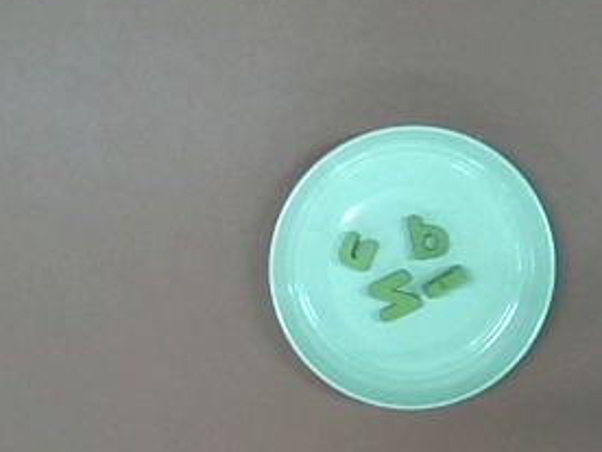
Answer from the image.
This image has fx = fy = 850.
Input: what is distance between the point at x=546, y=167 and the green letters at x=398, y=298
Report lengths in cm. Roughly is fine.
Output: about 14 cm
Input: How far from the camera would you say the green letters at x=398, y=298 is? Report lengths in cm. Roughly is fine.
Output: about 61 cm
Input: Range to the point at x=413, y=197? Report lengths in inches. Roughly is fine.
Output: about 24 in
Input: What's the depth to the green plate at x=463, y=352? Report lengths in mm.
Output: about 611 mm
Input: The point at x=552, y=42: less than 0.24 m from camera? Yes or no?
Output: no
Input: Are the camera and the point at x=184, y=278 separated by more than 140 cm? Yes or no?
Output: no
